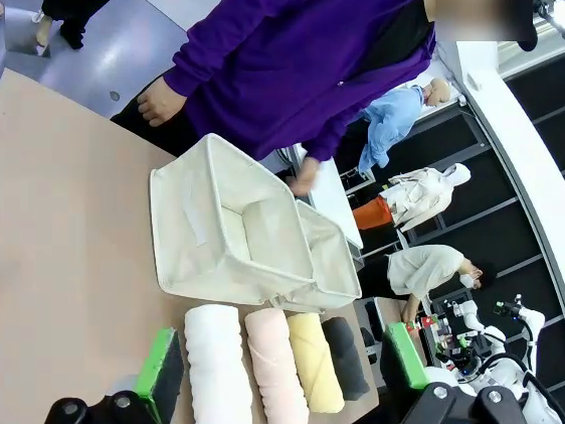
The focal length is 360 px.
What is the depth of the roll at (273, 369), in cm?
63.2
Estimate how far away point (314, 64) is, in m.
0.610
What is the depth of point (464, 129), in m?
4.311
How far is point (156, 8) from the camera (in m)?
2.669
